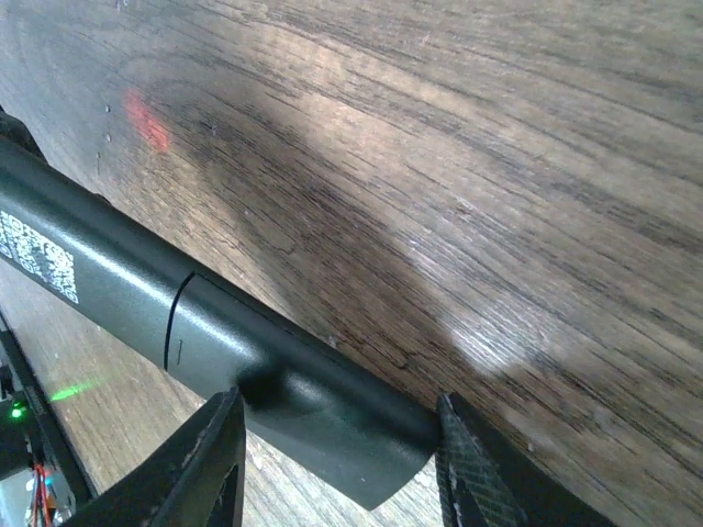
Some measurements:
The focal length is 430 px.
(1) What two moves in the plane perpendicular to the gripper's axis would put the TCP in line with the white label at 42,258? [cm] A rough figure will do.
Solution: 8 centimeters to the left, 3 centimeters up
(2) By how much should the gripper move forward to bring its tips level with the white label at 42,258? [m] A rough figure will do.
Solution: 0.02 meters
